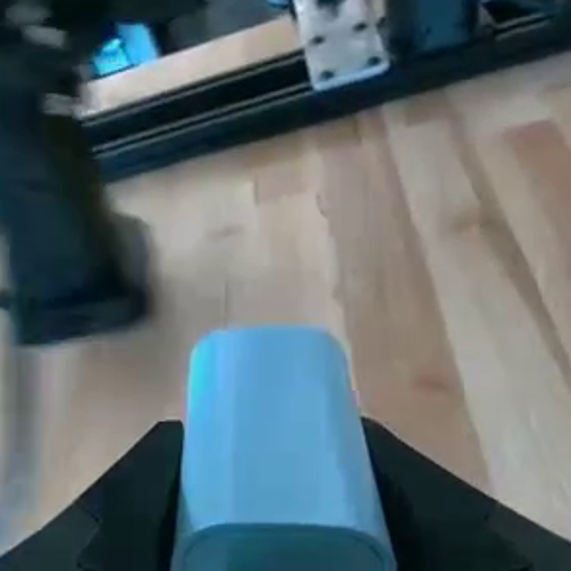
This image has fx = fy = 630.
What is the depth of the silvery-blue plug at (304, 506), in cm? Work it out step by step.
Physical size ≈ 2.4 cm
Opposite edges: (178, 504), (380, 508)
Size in pixels = √((380 - 178)² + (508 - 504)²) = 202 px
Distance = focal length × physical size / size in pixels = 630 × 2.4 / 202 = 7.5 cm
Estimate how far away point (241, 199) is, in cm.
39.8
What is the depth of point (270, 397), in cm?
8.7
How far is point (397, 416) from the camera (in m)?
0.27
